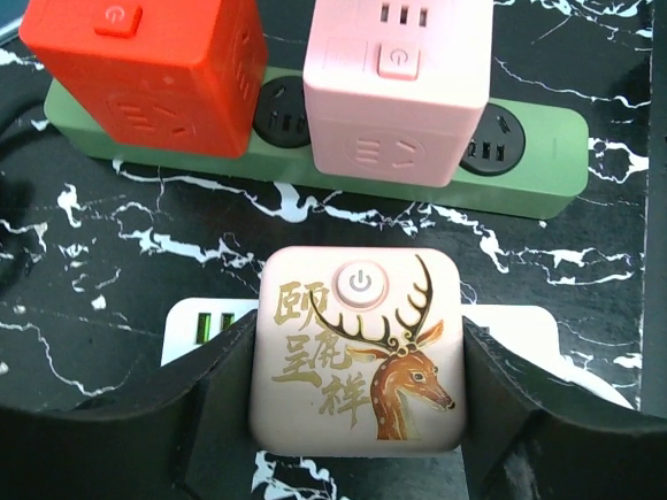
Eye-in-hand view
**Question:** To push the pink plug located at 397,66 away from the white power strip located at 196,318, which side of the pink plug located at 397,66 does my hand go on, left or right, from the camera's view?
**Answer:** left

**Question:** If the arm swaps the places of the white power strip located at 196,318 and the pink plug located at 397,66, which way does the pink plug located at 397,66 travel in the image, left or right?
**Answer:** left

